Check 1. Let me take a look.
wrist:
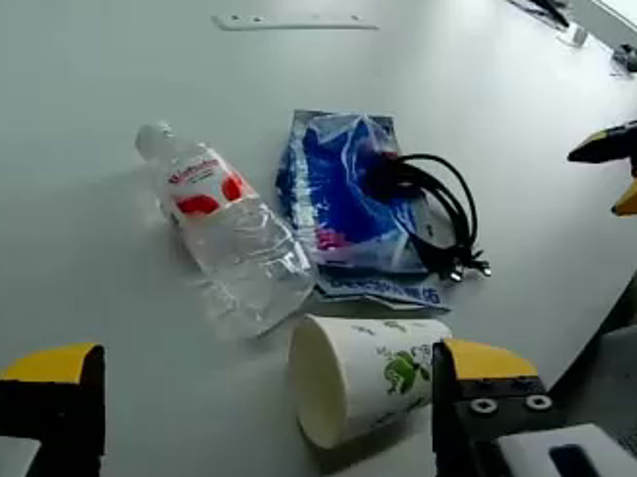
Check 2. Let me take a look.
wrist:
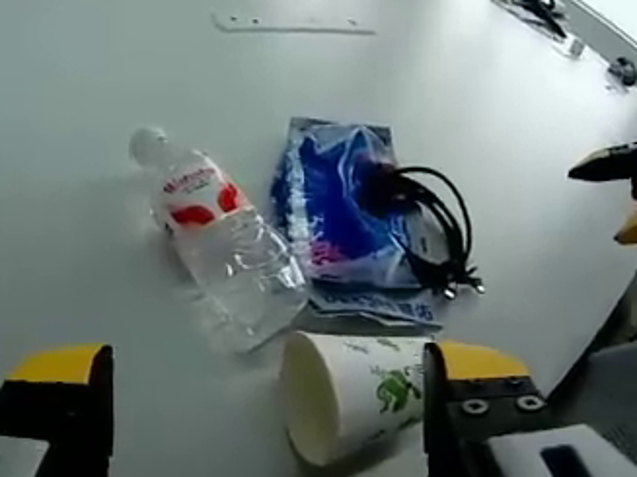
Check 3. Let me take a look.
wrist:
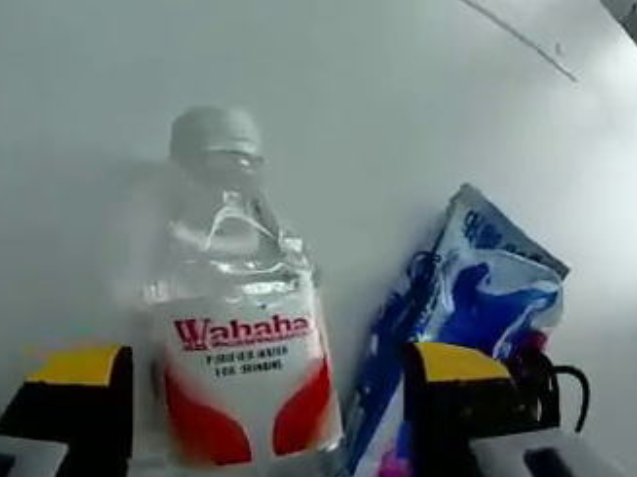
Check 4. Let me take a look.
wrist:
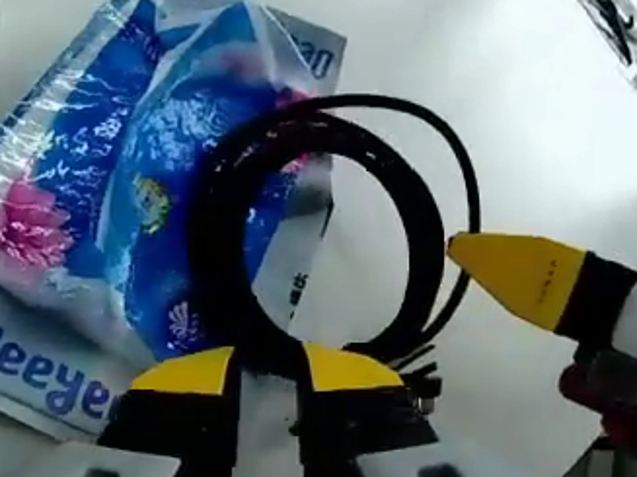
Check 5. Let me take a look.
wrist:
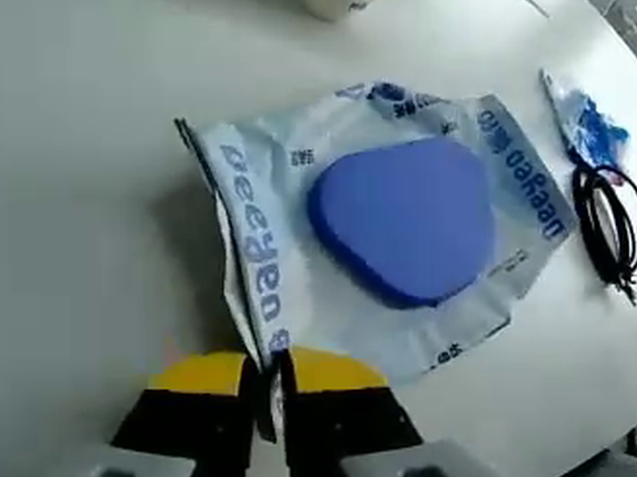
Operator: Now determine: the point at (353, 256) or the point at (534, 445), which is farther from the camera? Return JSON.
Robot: {"value": "point at (534, 445)"}
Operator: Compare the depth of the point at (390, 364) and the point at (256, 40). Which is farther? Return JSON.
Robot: {"value": "point at (256, 40)"}
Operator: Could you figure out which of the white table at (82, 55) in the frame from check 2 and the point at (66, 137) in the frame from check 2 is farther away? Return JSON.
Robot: {"value": "white table at (82, 55) in the frame from check 2"}
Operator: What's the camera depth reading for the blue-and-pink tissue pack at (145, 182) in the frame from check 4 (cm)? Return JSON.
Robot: {"value_cm": 12.4}
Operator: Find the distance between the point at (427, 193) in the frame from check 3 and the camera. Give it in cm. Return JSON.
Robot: {"value_cm": 23.0}
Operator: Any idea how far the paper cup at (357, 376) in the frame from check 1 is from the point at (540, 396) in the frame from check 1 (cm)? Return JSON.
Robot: {"value_cm": 11.5}
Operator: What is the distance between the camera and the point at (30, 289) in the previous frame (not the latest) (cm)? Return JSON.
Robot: {"value_cm": 9.7}
